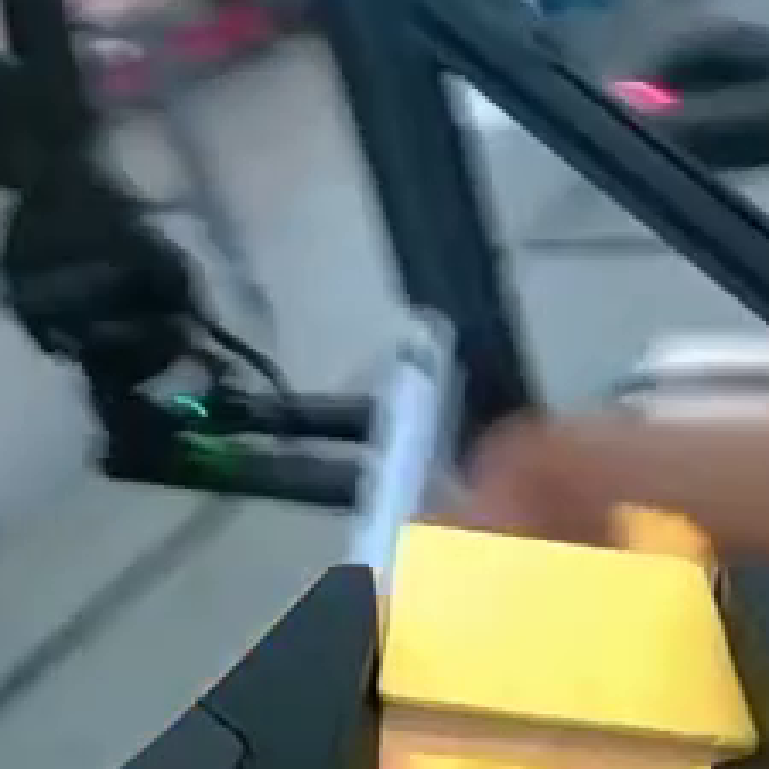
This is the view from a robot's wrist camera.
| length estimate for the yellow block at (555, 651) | 2.8 cm |
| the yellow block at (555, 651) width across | 1.9 cm |
